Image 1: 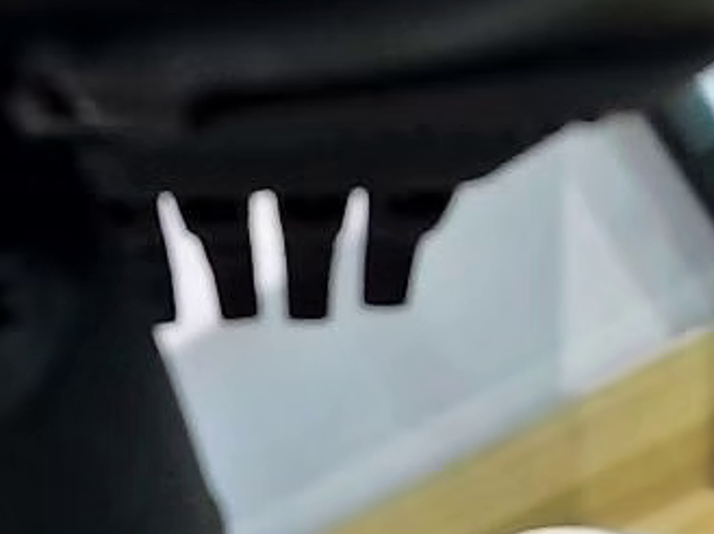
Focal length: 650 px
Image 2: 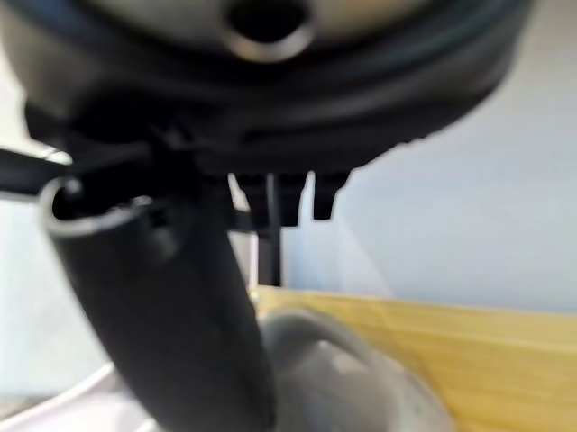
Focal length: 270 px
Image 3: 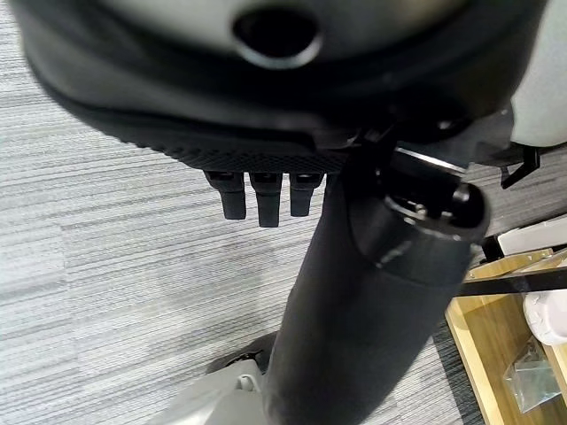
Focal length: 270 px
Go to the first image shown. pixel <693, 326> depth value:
16.0 inches
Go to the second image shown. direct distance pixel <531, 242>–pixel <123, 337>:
10.3 inches
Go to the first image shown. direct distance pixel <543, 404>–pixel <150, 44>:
15.9 inches
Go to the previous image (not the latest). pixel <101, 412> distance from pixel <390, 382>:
6.6 inches
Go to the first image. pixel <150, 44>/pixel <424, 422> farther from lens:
pixel <424, 422>
